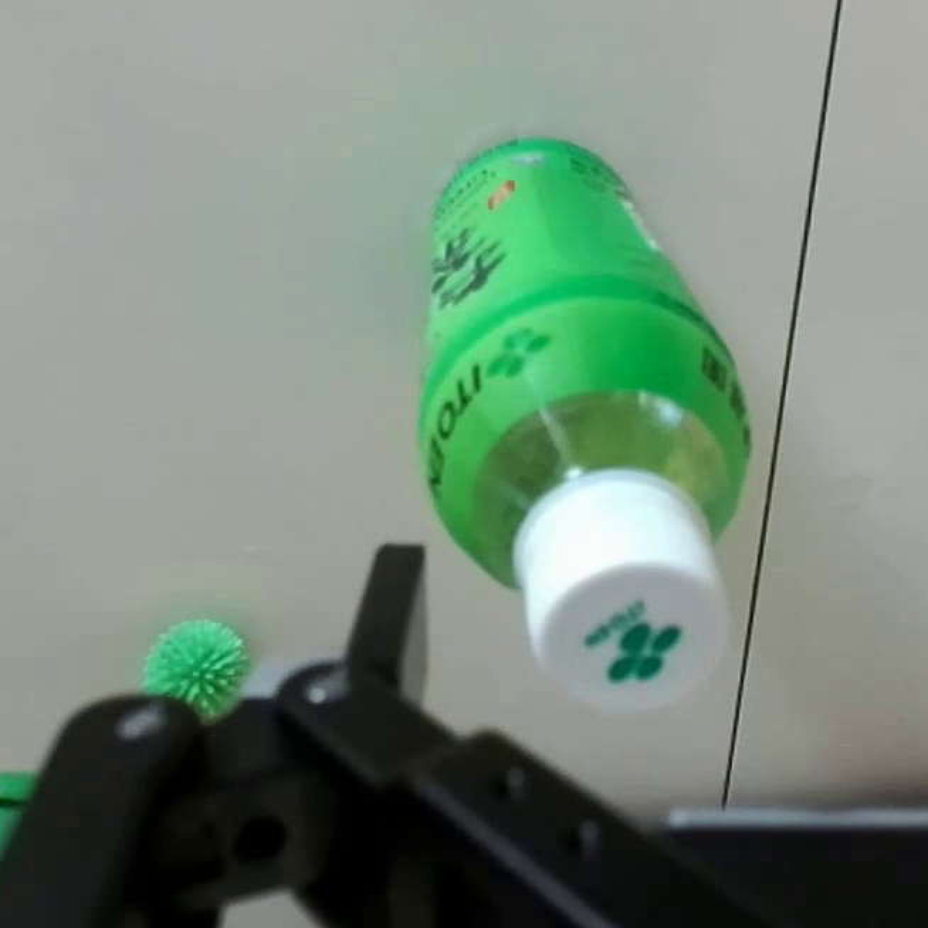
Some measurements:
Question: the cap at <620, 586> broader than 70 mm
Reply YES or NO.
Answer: NO.

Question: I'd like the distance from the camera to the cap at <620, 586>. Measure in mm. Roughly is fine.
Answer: Approximately 146 mm.

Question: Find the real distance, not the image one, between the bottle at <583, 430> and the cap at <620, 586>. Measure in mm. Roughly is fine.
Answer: Approximately 34 mm.

